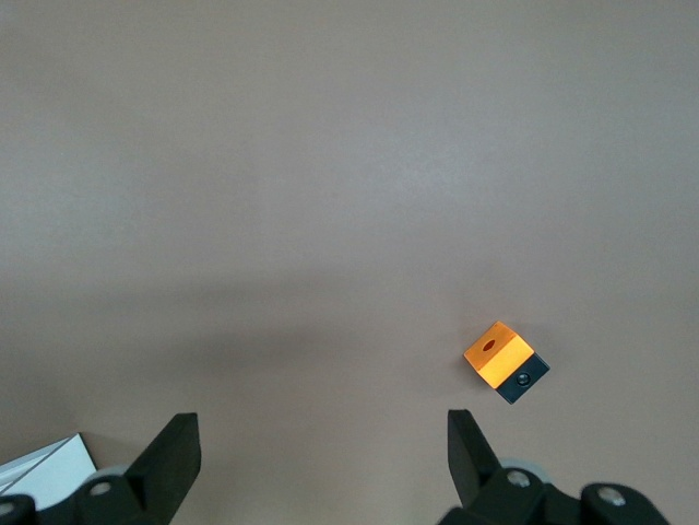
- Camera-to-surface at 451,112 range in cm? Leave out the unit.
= 58.0
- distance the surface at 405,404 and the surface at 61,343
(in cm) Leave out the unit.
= 51.7
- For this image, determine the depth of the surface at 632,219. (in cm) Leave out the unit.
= 59.5
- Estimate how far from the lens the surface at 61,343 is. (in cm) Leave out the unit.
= 61.9
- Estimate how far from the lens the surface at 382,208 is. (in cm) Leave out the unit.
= 59.5
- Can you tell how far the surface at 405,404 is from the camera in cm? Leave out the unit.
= 62.9
